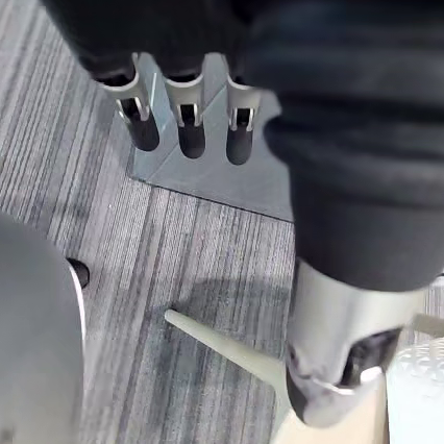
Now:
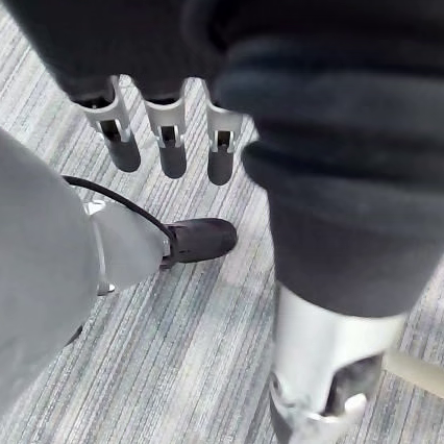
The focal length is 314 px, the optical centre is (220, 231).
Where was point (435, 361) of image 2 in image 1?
[267, 318]
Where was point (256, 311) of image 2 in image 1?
[112, 317]
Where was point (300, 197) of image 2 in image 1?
on the gripper
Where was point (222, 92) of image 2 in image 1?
on the gripper
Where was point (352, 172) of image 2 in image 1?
on the gripper
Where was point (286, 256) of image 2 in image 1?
on the gripper
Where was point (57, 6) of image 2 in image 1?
on the gripper
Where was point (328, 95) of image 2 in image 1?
on the gripper
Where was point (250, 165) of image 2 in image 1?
on the gripper
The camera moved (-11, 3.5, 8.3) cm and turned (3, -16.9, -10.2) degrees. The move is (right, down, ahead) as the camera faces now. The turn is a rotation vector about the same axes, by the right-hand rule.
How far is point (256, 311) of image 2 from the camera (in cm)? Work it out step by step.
Match in image 1: (112, 317)
Lens distortion: small
Without the rotation = (112, 317) rotated by (-3, 16.9, 10.2) degrees = (193, 317)
Disparity in x = 193 - 256 = -63 px
Pixels from centre = 193 - 220 = -27 px
Depth = (focal length · move right - pixels from centre · move ahead) / disparity = (314 · (-11) - (-27) · 8.3) / (-63) = (-3454 - (-224.1)) / (-63) = -3229.9 / (-63) = 51.3 cm
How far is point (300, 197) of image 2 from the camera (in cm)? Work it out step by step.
Match in image 1: it moves with the camera, so can't triangulate
Depth by eye ≈ 5.8 cm
